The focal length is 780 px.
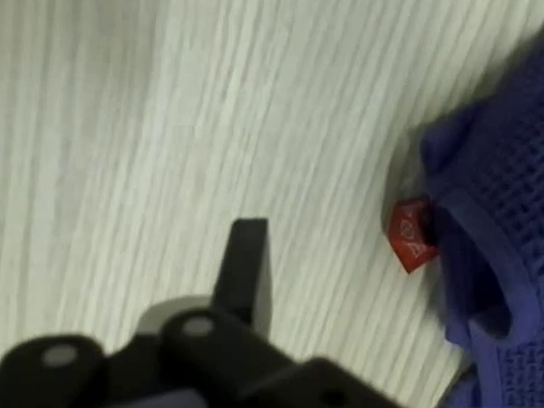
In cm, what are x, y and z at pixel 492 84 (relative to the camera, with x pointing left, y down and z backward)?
(-6.7, -3.6, -23.2)

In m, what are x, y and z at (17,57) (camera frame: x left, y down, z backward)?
(0.061, -0.035, -0.190)

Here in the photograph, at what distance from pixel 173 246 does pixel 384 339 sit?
0.085m

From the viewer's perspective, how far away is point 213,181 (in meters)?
0.220

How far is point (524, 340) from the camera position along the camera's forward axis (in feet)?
0.649

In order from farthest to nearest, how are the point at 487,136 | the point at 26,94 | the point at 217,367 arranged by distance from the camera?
the point at 487,136 > the point at 26,94 > the point at 217,367

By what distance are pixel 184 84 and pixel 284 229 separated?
0.182ft

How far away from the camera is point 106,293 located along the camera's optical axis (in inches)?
8.95

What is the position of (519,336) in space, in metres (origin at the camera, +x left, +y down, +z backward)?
(-0.063, 0.034, -0.197)

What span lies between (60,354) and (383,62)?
0.138m

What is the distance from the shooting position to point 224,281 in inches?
5.16

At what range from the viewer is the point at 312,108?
21.9 cm

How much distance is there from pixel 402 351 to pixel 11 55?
0.161 metres

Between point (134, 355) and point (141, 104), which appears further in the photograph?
point (141, 104)

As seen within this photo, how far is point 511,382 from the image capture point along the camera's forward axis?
0.265 metres

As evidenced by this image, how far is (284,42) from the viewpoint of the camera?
20.7 centimetres

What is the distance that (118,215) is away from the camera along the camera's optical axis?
21.7 centimetres

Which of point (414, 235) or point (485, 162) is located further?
point (414, 235)

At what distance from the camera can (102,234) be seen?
218 mm

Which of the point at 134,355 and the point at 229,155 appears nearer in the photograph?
the point at 134,355

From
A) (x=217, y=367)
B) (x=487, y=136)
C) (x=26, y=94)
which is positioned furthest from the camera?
(x=487, y=136)

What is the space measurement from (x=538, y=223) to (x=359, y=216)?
0.062m
